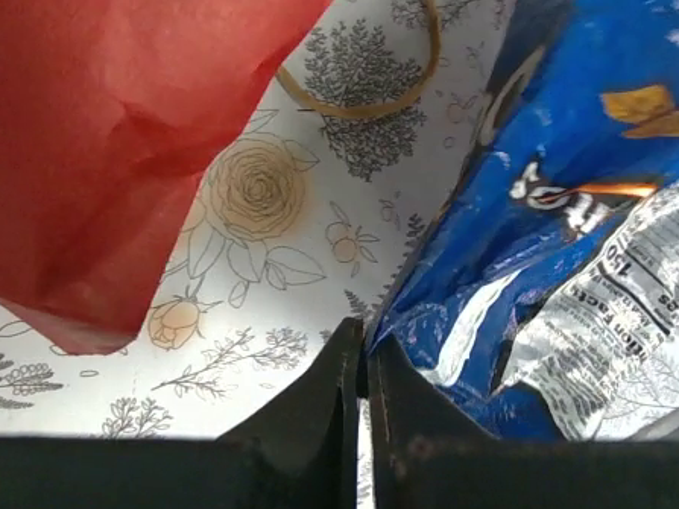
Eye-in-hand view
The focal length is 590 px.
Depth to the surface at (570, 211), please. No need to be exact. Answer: 149 mm.
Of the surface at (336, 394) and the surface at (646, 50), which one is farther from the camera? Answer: The surface at (646, 50).
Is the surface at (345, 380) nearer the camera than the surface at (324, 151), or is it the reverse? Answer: The surface at (345, 380).
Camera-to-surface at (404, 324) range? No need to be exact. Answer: 131 mm.
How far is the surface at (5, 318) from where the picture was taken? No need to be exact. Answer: 191 mm.
